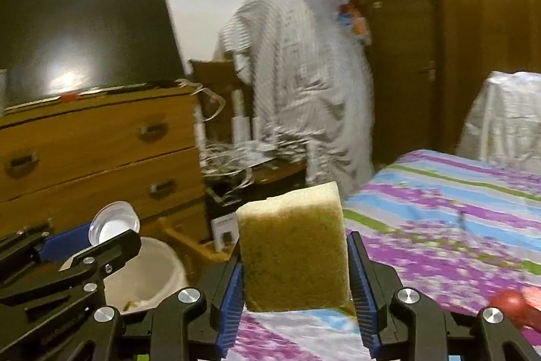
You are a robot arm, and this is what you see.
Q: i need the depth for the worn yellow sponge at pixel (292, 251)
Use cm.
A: roughly 10.0 cm
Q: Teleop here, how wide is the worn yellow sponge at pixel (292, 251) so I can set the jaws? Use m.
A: roughly 0.038 m
